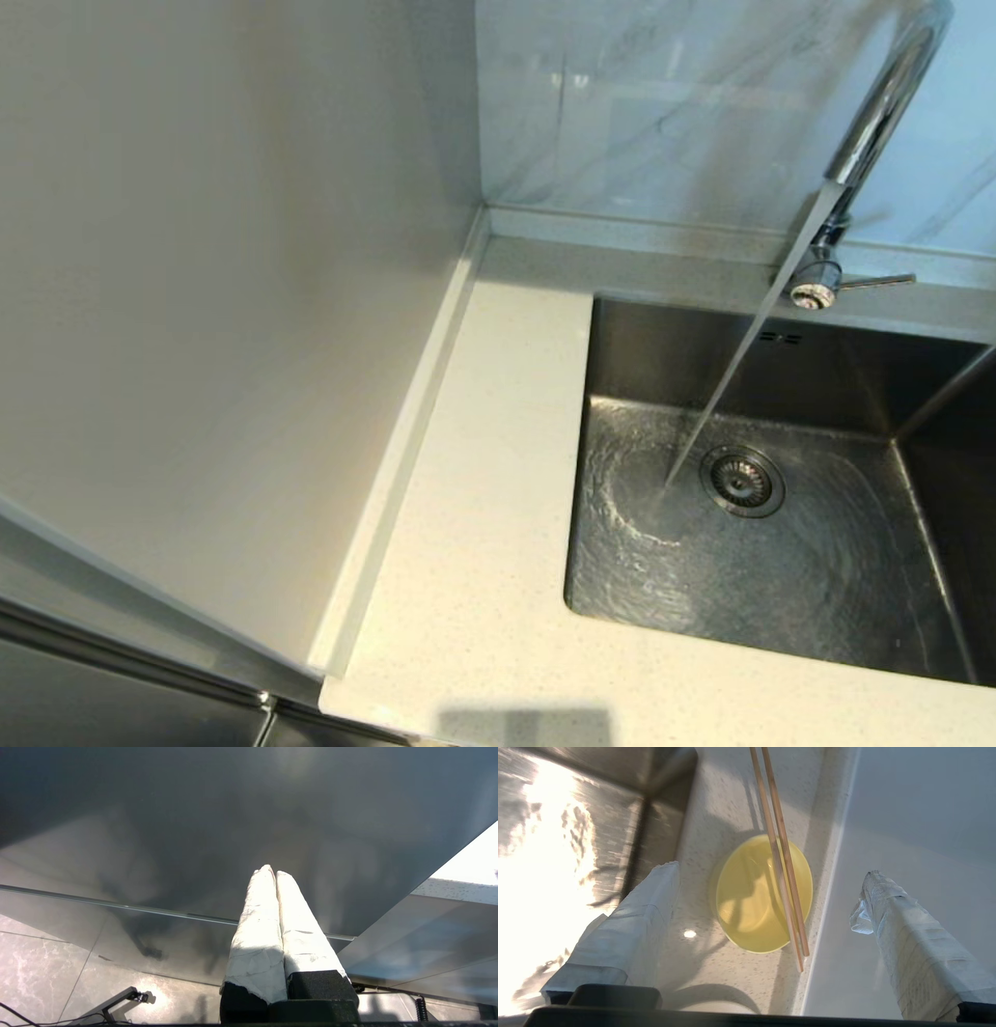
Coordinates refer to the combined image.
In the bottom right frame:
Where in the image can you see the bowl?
[754, 902]

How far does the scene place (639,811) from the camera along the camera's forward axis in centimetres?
44.7

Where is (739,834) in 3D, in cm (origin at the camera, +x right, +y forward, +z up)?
(-1.1, 30.4, 6.3)

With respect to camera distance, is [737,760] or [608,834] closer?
[737,760]

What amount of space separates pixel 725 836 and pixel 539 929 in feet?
1.058

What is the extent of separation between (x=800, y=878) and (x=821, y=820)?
0.098 m

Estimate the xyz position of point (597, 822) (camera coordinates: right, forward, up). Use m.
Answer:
(-0.252, 0.418, 0.108)

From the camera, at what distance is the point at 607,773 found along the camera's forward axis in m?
0.393

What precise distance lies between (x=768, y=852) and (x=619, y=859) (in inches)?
11.03

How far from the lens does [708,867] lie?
0.947 feet

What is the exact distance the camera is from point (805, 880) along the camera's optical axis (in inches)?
12.27

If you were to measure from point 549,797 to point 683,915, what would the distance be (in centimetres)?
31.1

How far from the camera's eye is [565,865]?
1.292ft

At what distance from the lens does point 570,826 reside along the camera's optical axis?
0.399 meters

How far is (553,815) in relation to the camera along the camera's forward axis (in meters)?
0.388

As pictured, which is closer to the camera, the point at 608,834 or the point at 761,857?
the point at 761,857

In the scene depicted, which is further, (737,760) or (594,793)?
(594,793)

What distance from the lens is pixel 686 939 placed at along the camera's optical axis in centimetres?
27.9
